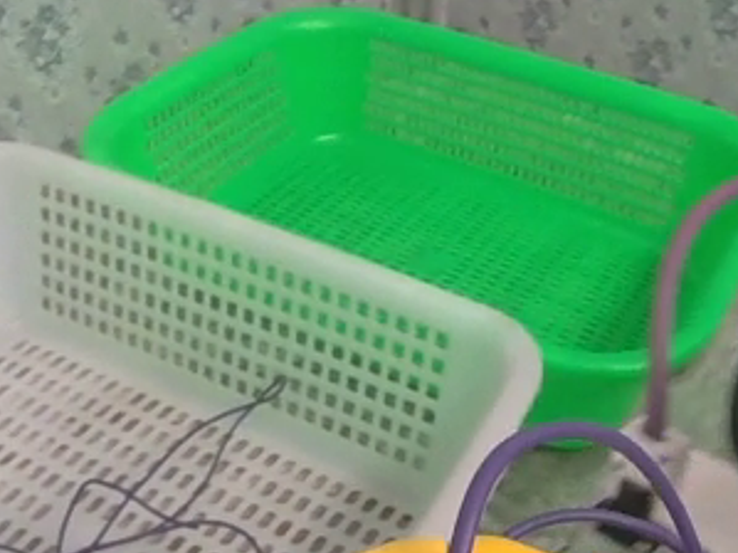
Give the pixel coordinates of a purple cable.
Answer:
(586, 433)

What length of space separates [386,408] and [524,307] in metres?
0.151

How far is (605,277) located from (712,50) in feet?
0.851

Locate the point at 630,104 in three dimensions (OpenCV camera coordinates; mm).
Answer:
(169, -111, 612)

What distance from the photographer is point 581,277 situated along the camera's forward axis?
61.1 cm

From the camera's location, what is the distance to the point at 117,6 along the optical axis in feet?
2.281

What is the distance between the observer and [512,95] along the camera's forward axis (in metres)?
0.655

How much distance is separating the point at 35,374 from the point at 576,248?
1.111 feet

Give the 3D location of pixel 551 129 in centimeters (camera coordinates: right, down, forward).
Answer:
(12.5, -10.0, 65.0)

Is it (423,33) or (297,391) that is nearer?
(297,391)

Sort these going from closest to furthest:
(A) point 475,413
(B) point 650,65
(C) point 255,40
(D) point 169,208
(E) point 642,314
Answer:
(A) point 475,413, (D) point 169,208, (E) point 642,314, (C) point 255,40, (B) point 650,65

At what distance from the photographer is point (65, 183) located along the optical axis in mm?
527

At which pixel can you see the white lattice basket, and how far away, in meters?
(255, 302), 0.492 meters

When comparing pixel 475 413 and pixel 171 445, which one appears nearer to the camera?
pixel 475 413

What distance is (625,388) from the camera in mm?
451

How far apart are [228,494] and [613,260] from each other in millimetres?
293

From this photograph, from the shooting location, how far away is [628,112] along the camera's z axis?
2.013 feet

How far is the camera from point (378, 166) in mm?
709

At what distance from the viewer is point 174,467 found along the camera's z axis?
49.5 centimetres
